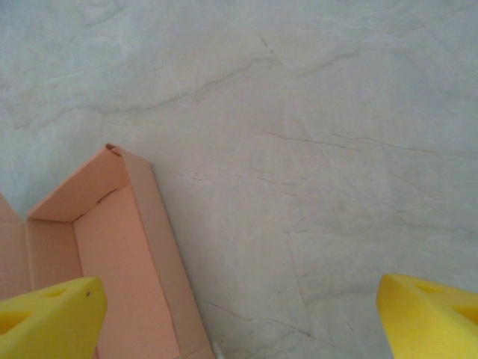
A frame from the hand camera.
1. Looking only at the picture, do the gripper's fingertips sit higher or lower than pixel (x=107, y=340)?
The gripper's fingertips are higher in the picture.
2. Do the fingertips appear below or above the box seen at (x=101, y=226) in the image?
In the image, the fingertips are below the box seen at (x=101, y=226).
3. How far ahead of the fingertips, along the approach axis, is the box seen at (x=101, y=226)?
Estimated 5.6 in.
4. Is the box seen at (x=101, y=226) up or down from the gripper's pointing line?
You'd move down.
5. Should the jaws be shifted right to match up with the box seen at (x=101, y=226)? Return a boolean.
False
